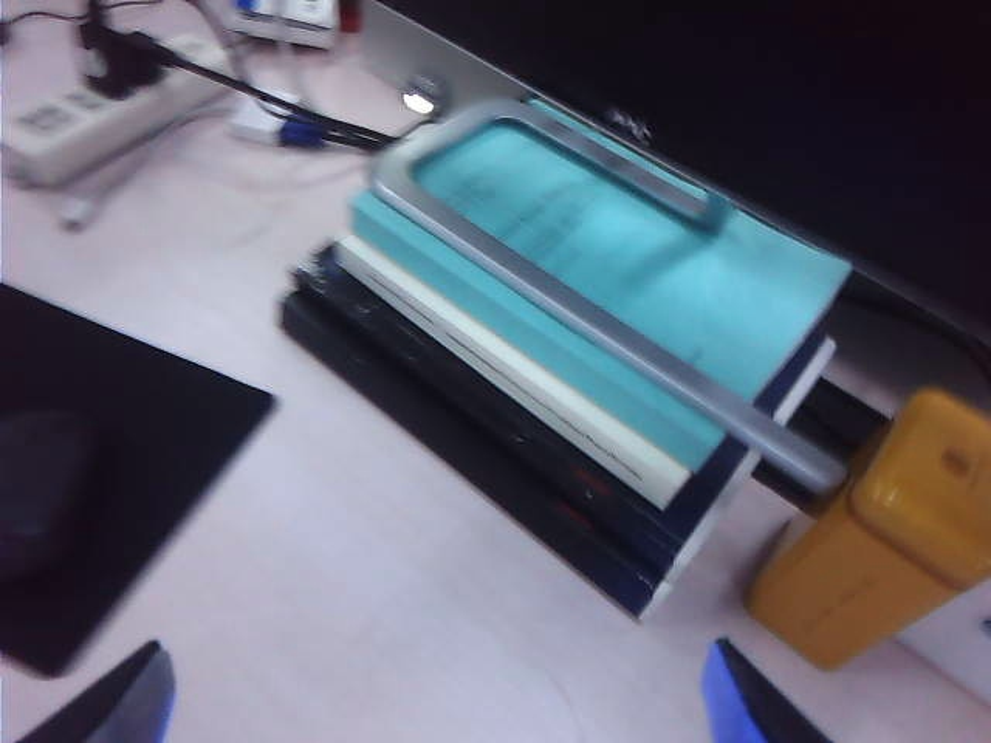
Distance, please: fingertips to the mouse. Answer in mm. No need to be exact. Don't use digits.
Three hundred twenty-five millimetres

